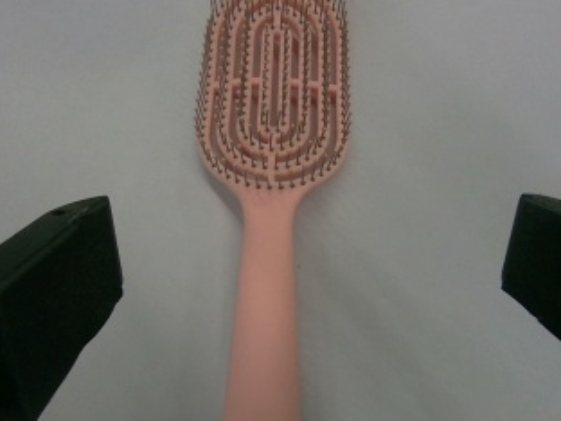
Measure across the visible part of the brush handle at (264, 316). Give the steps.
True span ≈ 2.3 cm
Edges: (236, 316), (295, 316)
Span in pixels = 295 - 236 = 59 px
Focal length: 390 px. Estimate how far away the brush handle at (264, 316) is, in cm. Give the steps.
Distance = focal length × true span / span in pixels = 390 × 2.3 / 59 = 15.2 cm
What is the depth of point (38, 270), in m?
0.06
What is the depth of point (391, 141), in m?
0.19
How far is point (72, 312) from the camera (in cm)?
7.3
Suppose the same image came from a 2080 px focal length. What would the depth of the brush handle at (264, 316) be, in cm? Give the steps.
Distance = focal length × true span / span in pixels = 2080 × 2.3 / 59 = 81.1 cm
